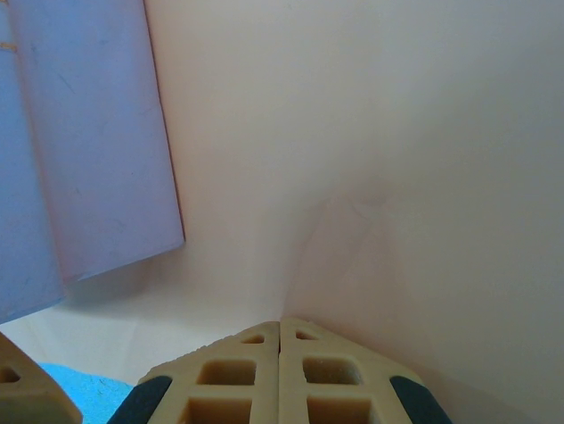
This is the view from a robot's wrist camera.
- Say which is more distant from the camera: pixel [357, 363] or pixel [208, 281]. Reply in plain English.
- Pixel [208, 281] sits farther back.
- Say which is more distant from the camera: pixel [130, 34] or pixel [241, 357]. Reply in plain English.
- Pixel [130, 34].
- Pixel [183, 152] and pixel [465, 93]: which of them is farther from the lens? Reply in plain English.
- I'd go with pixel [183, 152].
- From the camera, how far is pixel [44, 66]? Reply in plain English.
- I'd say 82 millimetres.
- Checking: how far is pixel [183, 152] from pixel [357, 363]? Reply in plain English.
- About 74 millimetres, straight-line.
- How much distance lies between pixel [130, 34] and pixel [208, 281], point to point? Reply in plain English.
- Just about 76 millimetres.
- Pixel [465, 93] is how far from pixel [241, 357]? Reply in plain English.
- The distance is about 67 millimetres.
